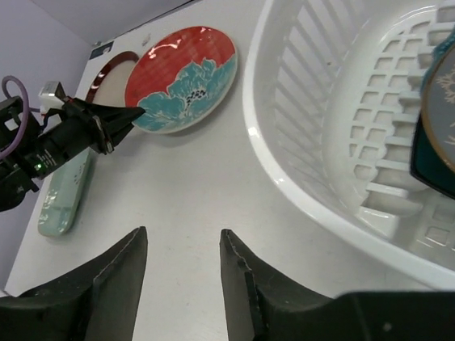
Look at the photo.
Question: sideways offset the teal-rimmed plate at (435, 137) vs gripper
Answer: It's 0.169m right.

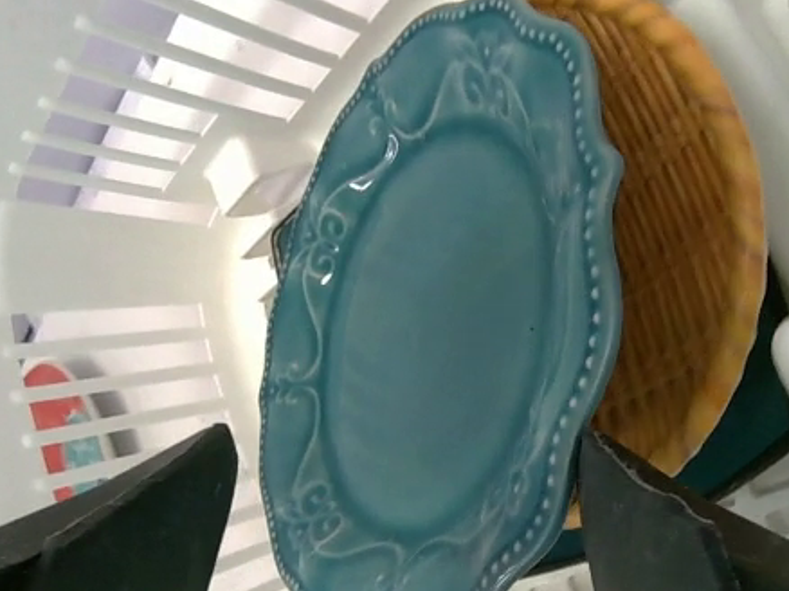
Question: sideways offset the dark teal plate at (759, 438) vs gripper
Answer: It's 0.108m right.

